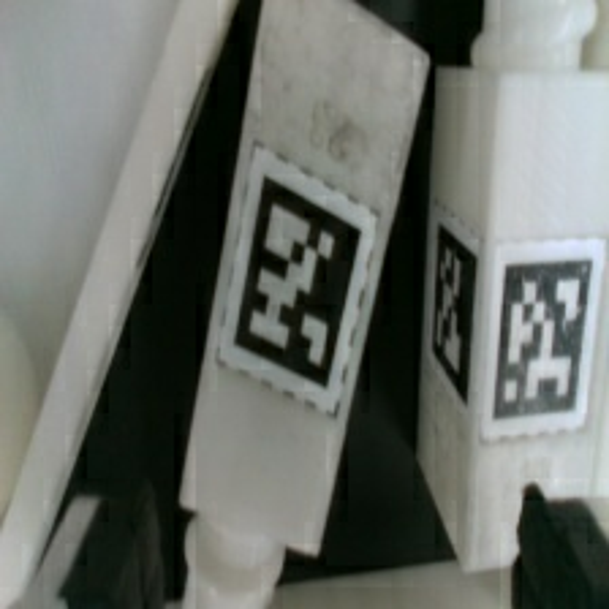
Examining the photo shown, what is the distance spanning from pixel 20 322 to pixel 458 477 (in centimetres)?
10.6

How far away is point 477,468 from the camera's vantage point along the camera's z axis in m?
0.10

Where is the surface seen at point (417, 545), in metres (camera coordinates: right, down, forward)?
(0.033, 0.042, 0.131)

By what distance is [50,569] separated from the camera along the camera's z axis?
66mm

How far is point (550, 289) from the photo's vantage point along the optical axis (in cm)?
9.1

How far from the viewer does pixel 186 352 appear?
11.2cm

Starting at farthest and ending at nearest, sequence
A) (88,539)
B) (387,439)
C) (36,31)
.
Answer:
1. (387,439)
2. (36,31)
3. (88,539)

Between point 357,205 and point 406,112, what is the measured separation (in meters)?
0.01

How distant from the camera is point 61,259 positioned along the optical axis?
10.1cm

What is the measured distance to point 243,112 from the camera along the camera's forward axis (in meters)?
0.10

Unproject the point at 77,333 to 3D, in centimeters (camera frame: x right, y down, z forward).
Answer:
(-4.1, 0.3, 7.7)

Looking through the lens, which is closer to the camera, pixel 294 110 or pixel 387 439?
pixel 294 110

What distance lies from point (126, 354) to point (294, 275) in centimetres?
5.2

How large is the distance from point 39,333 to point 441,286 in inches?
3.86

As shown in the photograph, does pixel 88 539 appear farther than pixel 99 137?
No

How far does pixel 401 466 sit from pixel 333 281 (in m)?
0.06

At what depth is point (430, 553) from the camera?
13.3 centimetres

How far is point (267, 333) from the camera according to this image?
85mm

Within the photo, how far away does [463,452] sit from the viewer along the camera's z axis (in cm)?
9.9

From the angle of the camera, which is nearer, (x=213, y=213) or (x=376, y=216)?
(x=376, y=216)

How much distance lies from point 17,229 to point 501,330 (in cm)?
10.9

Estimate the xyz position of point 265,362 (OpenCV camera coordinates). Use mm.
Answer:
(-9, 7, 86)

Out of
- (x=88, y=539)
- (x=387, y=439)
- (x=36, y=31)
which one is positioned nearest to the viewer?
(x=88, y=539)
